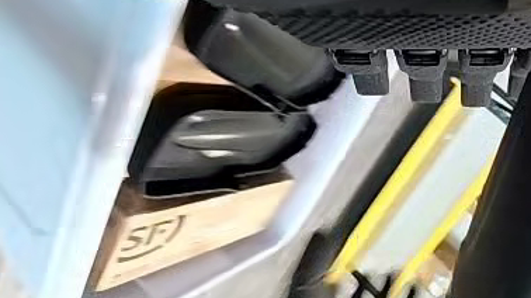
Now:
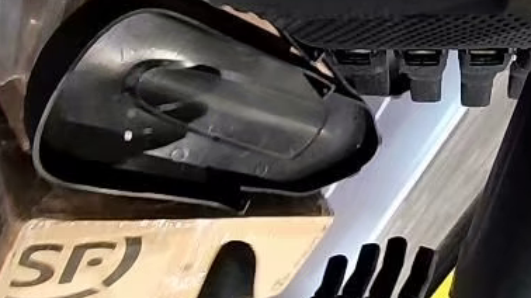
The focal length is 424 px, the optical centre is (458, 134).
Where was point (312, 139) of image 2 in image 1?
[273, 137]
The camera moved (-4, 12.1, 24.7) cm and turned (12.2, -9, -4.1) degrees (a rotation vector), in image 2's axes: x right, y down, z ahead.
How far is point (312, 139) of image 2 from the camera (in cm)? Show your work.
Match in image 1: (273, 137)
Lens distortion: small
With the camera's turn undone = (273, 137) rotated by (-12.2, 9, 4.1) degrees = (342, 216)
Shift in y = 216 - 139 = 77 px
Pixels from centre = 216 - 134 = 82 px
Depth = (focal length × move down - pixels from centre × move ahead) / shift = (424 × 12.1 - 82 × 24.7) / 77 = (5130.4 - 2025.4) / 77 = 3105 / 77 = 40.3 cm
